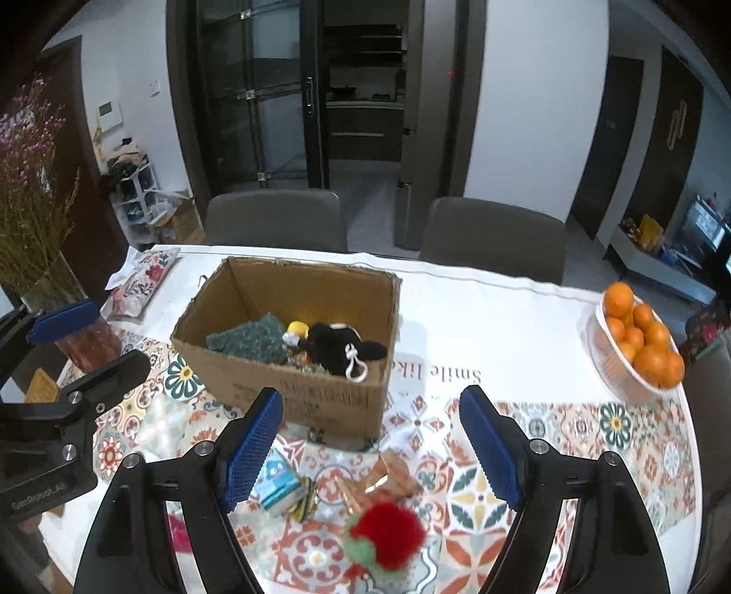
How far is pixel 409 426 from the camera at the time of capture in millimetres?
346

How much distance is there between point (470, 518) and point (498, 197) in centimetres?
133.7

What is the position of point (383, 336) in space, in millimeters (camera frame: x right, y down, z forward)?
(19, 31, 394)

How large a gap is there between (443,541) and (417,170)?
61.90 inches

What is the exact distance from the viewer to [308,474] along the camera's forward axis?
0.985 feet

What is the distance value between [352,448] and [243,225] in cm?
55.1

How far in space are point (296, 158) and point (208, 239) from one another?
951 millimetres

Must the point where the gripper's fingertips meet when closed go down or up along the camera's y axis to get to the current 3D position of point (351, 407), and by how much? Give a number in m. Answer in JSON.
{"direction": "down", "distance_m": 0.050}

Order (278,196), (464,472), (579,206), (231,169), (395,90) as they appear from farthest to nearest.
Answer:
1. (395,90)
2. (579,206)
3. (231,169)
4. (278,196)
5. (464,472)

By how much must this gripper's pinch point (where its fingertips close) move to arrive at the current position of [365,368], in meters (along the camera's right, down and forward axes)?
(-0.006, 0.026, 0.194)

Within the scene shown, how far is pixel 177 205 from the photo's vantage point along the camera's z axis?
1.32m

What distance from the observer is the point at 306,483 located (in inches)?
10.78

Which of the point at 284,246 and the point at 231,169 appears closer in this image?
the point at 284,246

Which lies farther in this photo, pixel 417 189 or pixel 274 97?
pixel 417 189

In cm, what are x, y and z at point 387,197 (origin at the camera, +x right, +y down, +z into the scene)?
(15.9, -106.9, 240.5)

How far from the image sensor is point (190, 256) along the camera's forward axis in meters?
0.60

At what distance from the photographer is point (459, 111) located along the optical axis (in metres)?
0.95

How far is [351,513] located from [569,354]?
0.44 meters

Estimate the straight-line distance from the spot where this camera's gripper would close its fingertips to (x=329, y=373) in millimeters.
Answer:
192

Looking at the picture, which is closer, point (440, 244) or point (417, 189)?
point (440, 244)

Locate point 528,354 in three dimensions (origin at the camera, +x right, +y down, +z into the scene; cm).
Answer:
(26.9, 6.8, 42.1)

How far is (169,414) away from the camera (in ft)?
1.09

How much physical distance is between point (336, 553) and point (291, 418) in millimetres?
178

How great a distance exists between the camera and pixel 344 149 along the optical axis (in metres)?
2.86

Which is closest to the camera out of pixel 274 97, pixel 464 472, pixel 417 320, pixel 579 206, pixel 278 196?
pixel 464 472

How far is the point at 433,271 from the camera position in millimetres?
554

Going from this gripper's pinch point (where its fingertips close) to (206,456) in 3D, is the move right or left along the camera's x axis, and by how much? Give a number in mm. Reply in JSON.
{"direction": "left", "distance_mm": 49}
